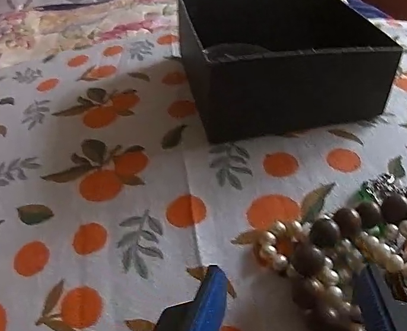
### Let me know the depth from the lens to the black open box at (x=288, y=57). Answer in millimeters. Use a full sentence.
Looking through the camera, the black open box at (x=288, y=57) is about 188mm away.

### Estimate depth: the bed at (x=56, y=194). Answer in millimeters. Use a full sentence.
From where the picture was taken, the bed at (x=56, y=194) is about 201mm away.

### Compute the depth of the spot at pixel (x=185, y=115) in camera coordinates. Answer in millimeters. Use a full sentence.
The distance from the camera to the spot at pixel (x=185, y=115) is 246mm.

